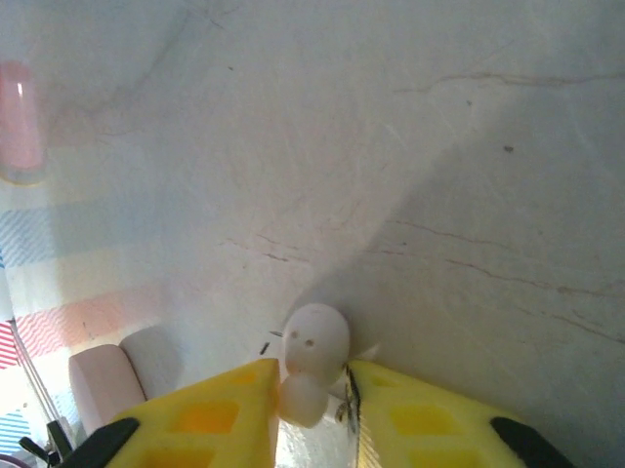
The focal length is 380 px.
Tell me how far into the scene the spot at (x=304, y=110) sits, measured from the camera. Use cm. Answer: 9 cm.
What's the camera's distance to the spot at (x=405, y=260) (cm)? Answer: 8 cm.
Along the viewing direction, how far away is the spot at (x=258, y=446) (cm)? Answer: 6 cm.
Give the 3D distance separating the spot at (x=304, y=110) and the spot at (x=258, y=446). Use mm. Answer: 70 mm.
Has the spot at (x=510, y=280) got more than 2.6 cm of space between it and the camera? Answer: Yes.
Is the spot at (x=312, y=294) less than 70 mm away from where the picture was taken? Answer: No.
